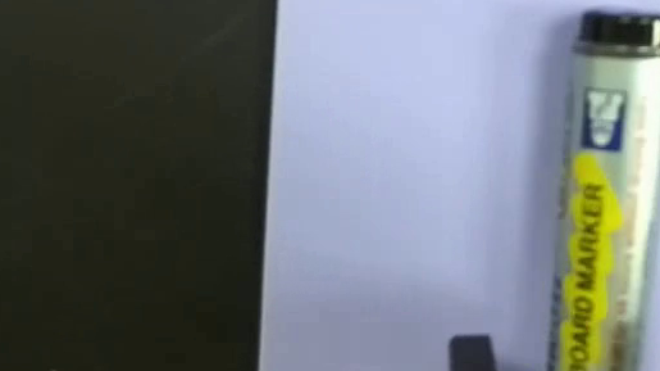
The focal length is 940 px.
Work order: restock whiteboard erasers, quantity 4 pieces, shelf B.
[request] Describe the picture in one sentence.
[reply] A board marker with a black end and yellow highlighting over its label lies on a pale, paper-like surface beside a dark area, with a small dark object at the bottom edge.
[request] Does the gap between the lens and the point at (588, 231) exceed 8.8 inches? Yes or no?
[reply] No
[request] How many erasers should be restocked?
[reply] The work order asks for 4 pieces.
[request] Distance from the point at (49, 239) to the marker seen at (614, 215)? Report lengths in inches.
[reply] I'd say 4.1 inches.
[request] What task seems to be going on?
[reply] The gripper may be about to pick up the marker, though the photo doesn't make the task certain.
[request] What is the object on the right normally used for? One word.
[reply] Writing
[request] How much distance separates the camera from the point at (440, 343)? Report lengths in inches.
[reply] Estimated at 7.4 inches.
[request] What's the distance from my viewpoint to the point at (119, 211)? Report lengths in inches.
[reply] Its depth is about 7.1 inches.
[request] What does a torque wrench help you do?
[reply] It helps you tighten a bolt or nut to a set torque.
